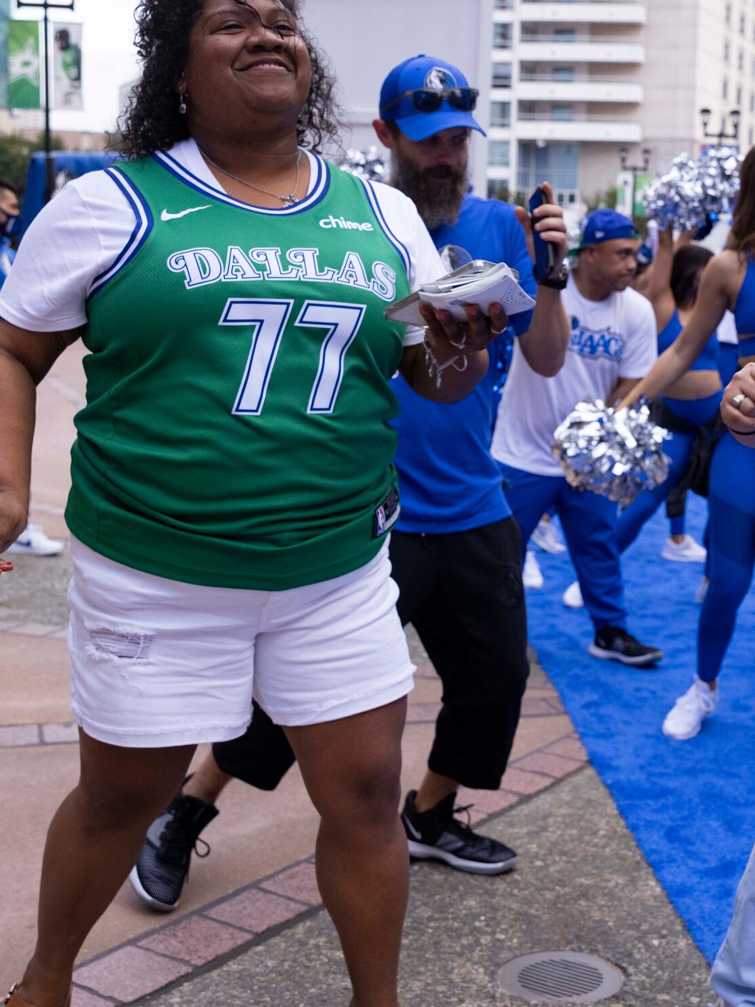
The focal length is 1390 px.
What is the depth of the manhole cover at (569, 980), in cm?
336.5
